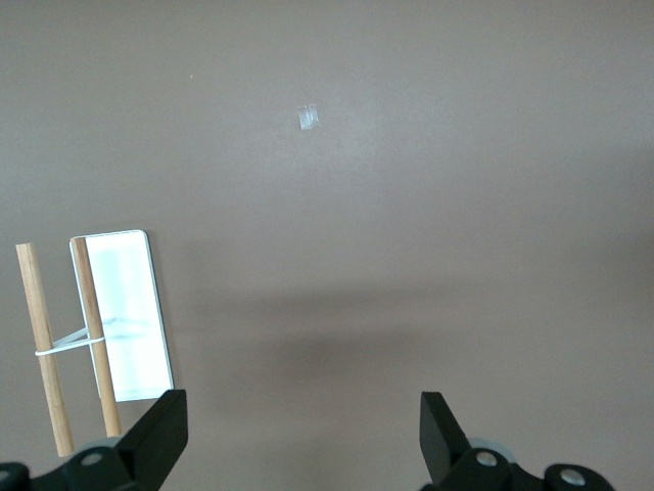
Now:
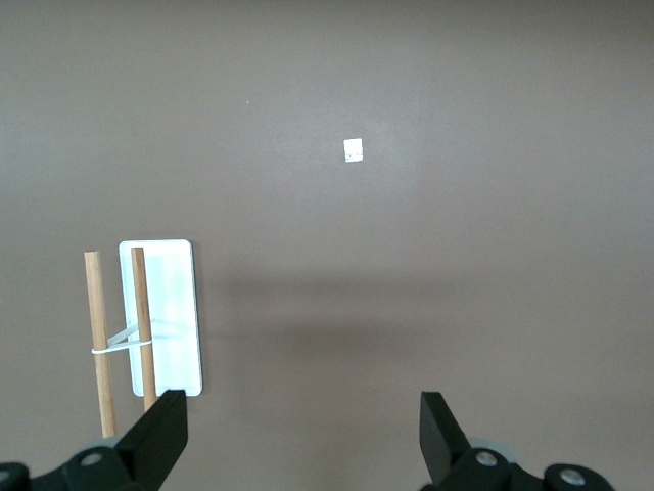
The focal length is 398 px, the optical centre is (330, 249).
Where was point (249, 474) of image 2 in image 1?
[233, 476]
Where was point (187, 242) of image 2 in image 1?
[141, 233]
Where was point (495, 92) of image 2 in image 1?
[453, 40]
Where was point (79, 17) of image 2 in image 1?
out of view
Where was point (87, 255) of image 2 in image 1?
[19, 248]
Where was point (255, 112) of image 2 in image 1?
[200, 85]
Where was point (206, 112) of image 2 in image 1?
[148, 90]
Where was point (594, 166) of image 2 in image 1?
[567, 109]
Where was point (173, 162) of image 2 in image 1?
[118, 147]
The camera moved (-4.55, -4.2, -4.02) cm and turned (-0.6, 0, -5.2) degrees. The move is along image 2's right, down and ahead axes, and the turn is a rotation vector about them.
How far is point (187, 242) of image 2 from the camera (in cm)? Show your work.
Same point in image 1: (141, 233)
Lens distortion: small
Without the rotation = (141, 233) rotated by (0.6, 0, 5.2) degrees = (143, 212)
Disparity in x = 143 − 187 = -44 px
Pixels from centre = 143 − 330 = -187 px
Depth = (focal length × move right − pixels from centre × move ahead) / disparity = (398 × (-4.55) − (-187) × (-4.02)) / (-44) = (-1810.9 − 751.74) / (-44) = -2562.64 / (-44) = 58.2 cm
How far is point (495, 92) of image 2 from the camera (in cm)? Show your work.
Same point in image 1: (453, 40)
Lens distortion: small
Without the rotation = (453, 40) rotated by (0.6, 0, 5.2) degrees = (472, 47)
Disparity in y = 47 − 92 = -45 px
Pixels from centre = 47 − 249 = -202 px
Depth = (focal length × move down − pixels from centre × move ahead) / disparity = (398 × (-4.2) − (-202) × (-4.02)) / (-45) = (-1671.6 − 812.04) / (-45) = -2483.64 / (-45) = 55.2 cm
